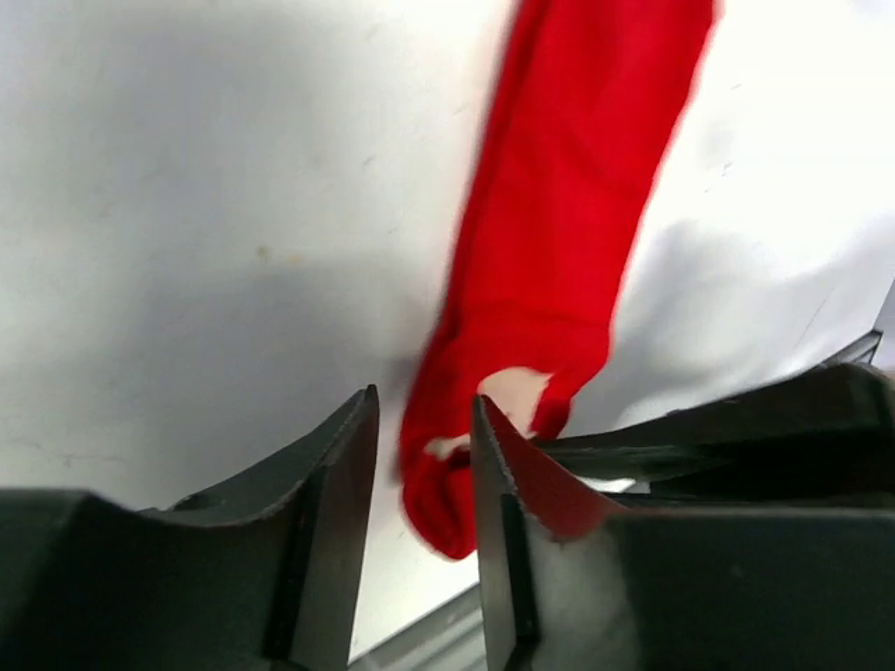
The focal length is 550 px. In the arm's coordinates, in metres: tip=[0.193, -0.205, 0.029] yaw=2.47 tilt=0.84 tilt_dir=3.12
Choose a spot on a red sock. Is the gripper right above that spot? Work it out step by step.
Red sock: at (597, 70)
Where the gripper would land: (376, 374)
Error right in the picture ≈ 0.079 m
Error up in the picture ≈ 0.086 m
Picture right, in the arm's axes = (cos(yaw), sin(yaw)) = (cos(2.47), sin(2.47)) = (-0.783, 0.622)
Picture up, in the arm's axes = (-sin(yaw), cos(yaw)) = (-0.622, -0.783)
Move = error right · picture right + error up · picture up = 0.079 · (-0.783, 0.622) + 0.086 · (-0.622, -0.783) = (-0.115, -0.018) m
Goal = tip + move = (0.193, -0.205) + (-0.115, -0.018) = (0.078, -0.223) m
Distance to move = √((-0.115)² + (-0.018)²) = 0.116 m
Lined up (within 0.02 m)? 0.116 ≥ 0.02, so no
